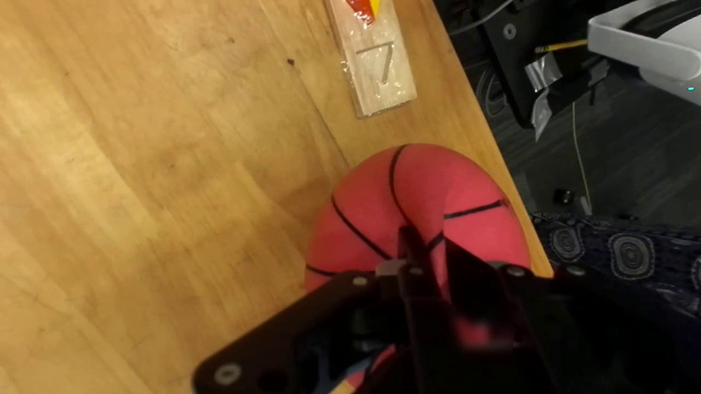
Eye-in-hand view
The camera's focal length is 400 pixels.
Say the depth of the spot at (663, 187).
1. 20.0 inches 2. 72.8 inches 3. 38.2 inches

2.

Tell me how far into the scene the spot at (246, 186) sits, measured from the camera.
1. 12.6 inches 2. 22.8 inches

1.

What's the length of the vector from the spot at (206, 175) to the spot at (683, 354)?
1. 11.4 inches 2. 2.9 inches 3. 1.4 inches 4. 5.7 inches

1.

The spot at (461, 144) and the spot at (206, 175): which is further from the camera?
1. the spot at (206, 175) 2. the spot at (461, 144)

2.

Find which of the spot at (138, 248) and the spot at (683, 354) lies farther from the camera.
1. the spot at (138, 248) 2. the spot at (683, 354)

1.

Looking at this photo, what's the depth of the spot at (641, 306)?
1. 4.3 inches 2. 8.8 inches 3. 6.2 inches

1.

